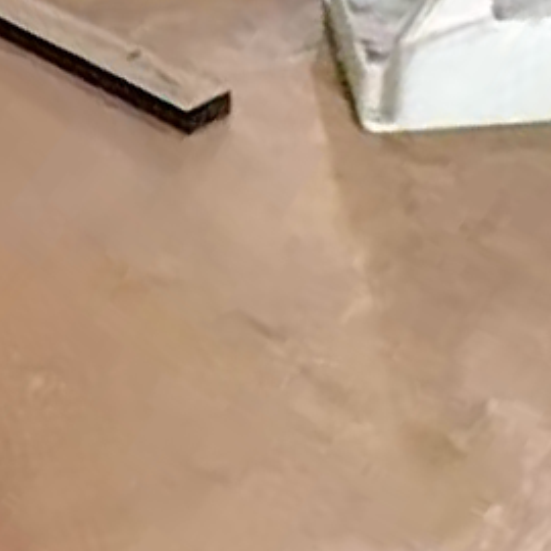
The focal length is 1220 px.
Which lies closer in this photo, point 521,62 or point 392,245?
point 392,245

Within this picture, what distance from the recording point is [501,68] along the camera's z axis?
418mm

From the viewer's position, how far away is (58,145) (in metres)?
0.41

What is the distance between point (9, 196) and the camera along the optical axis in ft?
1.30

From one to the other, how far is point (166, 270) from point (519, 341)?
0.343 ft

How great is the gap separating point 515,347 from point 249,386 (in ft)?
0.23

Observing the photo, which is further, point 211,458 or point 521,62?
point 521,62

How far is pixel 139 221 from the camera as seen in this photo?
1.253ft

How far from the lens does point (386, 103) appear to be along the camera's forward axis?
422 millimetres

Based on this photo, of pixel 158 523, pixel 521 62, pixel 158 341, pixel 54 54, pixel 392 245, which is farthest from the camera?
pixel 54 54

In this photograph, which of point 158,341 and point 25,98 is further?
point 25,98

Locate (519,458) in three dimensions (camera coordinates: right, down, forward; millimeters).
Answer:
(58, 44, 290)

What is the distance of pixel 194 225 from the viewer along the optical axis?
380mm

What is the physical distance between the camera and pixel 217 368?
12.60 inches

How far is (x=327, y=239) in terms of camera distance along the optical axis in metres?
0.37

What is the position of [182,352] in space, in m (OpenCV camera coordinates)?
(-0.025, 0.020, 0.325)

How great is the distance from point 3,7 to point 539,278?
0.25 metres

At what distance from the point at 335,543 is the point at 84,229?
0.497 feet

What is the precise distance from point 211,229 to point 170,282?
0.03 metres

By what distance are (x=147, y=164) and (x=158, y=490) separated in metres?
0.15

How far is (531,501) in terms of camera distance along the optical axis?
0.28 meters

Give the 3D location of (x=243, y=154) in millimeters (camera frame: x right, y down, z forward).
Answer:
(-11, -41, 413)

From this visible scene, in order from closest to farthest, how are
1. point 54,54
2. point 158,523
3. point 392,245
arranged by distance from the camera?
point 158,523, point 392,245, point 54,54
